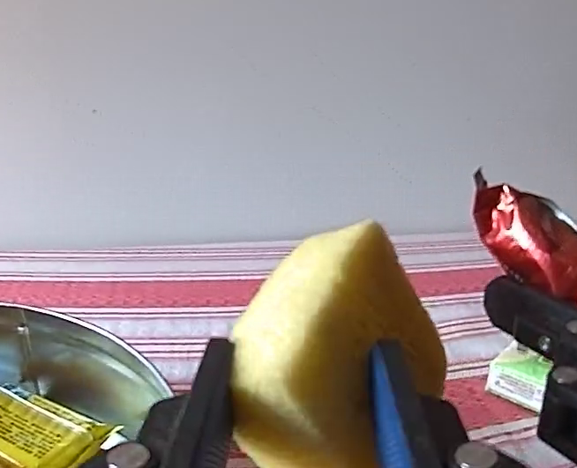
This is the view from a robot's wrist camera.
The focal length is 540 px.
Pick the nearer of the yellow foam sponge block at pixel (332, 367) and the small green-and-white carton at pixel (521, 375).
The yellow foam sponge block
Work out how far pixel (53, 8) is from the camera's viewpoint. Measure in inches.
Approx. 17.4 in
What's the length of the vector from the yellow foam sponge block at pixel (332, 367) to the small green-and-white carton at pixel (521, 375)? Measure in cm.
Approx. 22.9 cm
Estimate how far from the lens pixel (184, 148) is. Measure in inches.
Approx. 20.2 in
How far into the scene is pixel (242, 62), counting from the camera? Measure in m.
Approx. 0.496 m
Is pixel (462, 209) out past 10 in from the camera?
Yep
